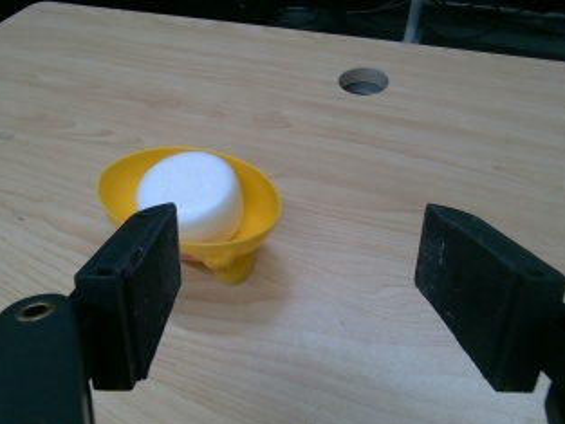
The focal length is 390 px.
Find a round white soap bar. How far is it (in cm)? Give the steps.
Position in the image: (192, 181)
Edges: (136, 196), (240, 196)
Span in pixels = 240 - 136 = 104 px
True span ≈ 6.3 cm
Depth = focal length * true span / span in pixels = 390 * 6.3 / 104 = 23.6 cm
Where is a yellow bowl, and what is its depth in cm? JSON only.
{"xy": [228, 257], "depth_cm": 22.8}
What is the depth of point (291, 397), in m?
0.22
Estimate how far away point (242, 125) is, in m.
0.37
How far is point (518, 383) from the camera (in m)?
0.07
